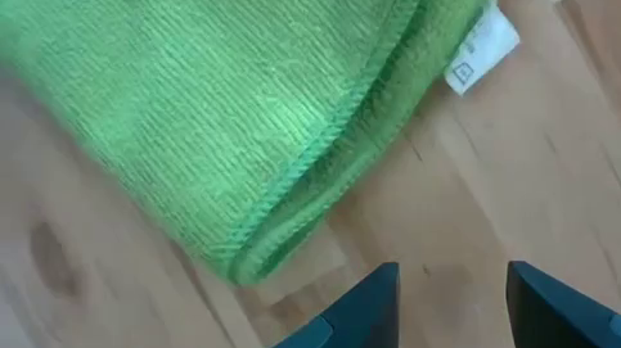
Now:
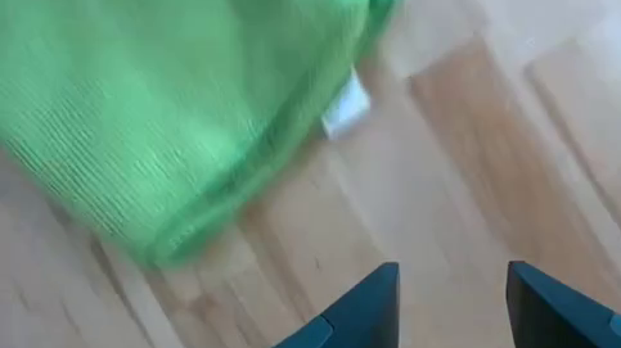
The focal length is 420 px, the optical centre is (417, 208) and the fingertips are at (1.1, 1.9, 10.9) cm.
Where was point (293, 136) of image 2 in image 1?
[404, 102]
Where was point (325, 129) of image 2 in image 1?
[451, 83]
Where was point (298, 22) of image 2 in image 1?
out of view
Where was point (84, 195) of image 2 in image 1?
[157, 193]
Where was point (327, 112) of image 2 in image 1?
[454, 61]
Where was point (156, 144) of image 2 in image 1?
[232, 127]
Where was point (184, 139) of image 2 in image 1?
[264, 118]
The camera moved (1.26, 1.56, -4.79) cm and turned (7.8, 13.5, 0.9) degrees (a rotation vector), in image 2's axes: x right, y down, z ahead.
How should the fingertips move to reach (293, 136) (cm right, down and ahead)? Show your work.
Same point in image 1: (404, 102)
Lens distortion: small
With the camera's turn undone = (404, 102) rotated by (-7.8, -13.5, -0.9) degrees = (303, 160)
Shift in y = 160 - 136 = 24 px
Pixels from centre = 160 - 208 = -48 px
Depth = (focal length · move down - pixels from centre · move ahead) / shift = (420 · 1.56 - (-48) · (-4.79)) / 24 = (655.2 - 229.92) / 24 = 425.28 / 24 = 17.7 cm
Right of the camera = (x - centre x) · depth / focal length = (293 - 417) · 17.7 / 420 = -5.2 cm
Down from the camera = (y - centre y) · depth / focal length = (136 - 208) · 17.7 / 420 = -3.0 cm
Offset = (right, down, depth) - fingertips = (-5.2, -3.0, 17.7) - (1.1, 1.9, 10.9) = (-6.3, -4.9, 6.8) cm
Would the fingertips close on that exact spot? no
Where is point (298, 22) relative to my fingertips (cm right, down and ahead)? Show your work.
Same point in image 1: out of view, so can't triangulate
Depth by eye ≈ 16.8 cm
Right of the camera = (x - centre x) · depth / focal length = (298 - 417) · 16.8 / 420 = -4.8 cm
Down from the camera = (y - centre y) · depth / focal length = (22 - 208) · 16.8 / 420 = -7.4 cm
Offset = (right, down, depth) - fingertips = (-4.8, -7.4, 16.8) - (1.1, 1.9, 10.9) = (-5.9, -9.3, 5.9) cm
Would the fingertips close on that exact spot? no
